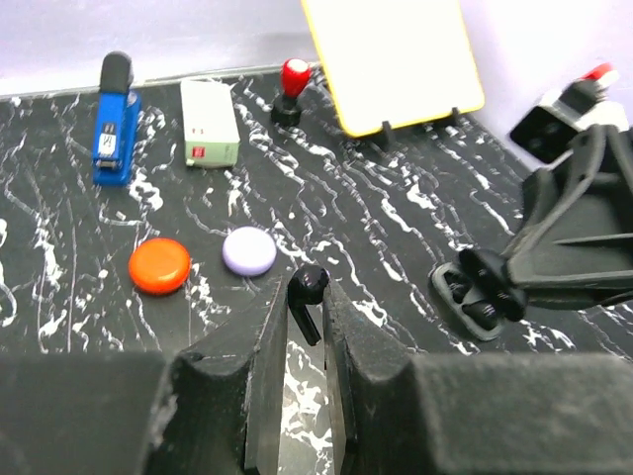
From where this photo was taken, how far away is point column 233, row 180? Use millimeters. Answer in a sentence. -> It's about 427 mm away.
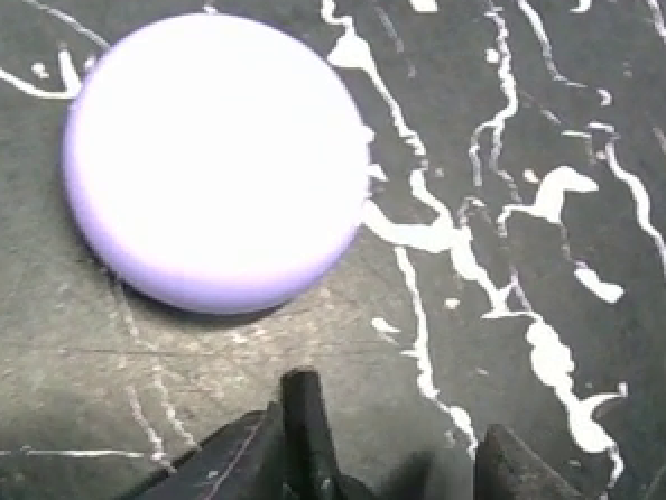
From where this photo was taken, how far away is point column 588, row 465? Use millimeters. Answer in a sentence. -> It's about 167 mm away.
